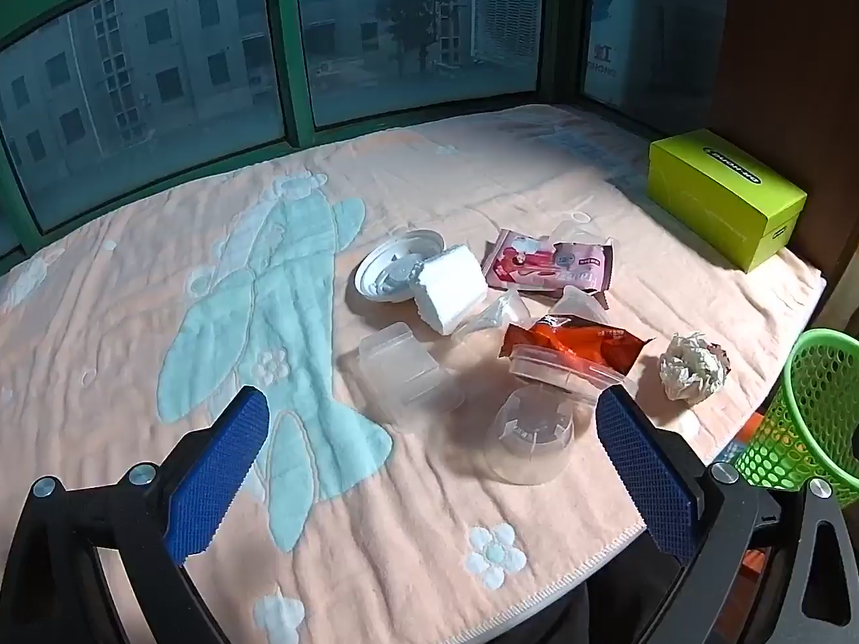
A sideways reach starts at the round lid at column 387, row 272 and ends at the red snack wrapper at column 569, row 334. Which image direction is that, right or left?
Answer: Right
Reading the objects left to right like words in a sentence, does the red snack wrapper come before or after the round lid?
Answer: After
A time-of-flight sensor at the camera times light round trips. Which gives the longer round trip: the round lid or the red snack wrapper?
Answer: The round lid
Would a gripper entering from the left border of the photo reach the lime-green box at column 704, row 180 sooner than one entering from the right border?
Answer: No
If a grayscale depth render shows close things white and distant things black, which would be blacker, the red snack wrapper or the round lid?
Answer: The round lid
